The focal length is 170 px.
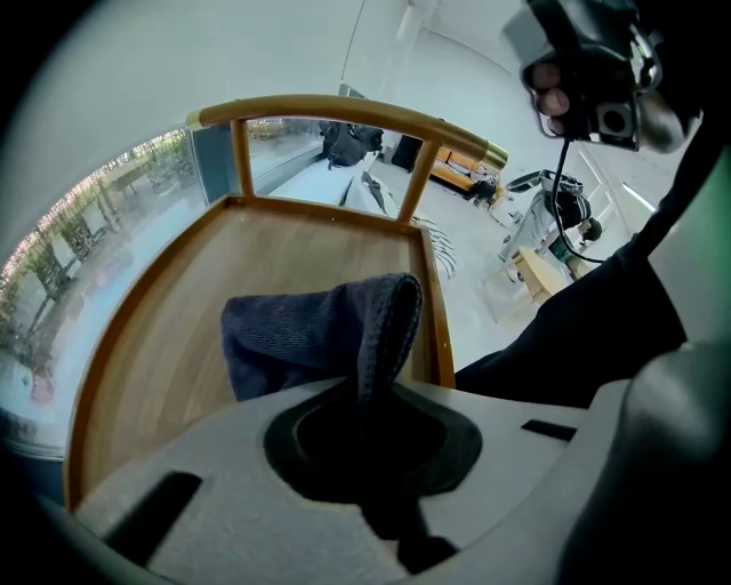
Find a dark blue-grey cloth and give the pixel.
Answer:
(326, 331)

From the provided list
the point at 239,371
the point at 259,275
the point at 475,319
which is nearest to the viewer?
the point at 239,371

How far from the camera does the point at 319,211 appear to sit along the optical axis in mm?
208

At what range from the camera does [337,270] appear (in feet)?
0.54

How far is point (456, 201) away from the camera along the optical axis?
257.8 centimetres

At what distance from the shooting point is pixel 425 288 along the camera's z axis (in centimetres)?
16.2

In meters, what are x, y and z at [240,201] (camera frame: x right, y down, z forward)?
(-0.178, -0.126, 0.198)

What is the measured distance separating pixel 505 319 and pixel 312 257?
5.439ft

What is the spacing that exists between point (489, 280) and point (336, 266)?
5.925ft

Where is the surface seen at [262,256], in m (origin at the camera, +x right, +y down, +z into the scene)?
(-0.104, -0.034, 0.158)

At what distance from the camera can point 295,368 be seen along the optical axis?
10.5 cm

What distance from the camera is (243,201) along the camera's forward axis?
199 mm

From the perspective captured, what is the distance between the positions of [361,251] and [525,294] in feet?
7.17

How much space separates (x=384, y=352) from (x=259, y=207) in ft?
0.80

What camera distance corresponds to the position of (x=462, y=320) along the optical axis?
110.5 centimetres

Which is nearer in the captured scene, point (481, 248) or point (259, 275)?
point (259, 275)

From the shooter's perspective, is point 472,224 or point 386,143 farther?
point 386,143

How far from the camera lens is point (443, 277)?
3.370ft
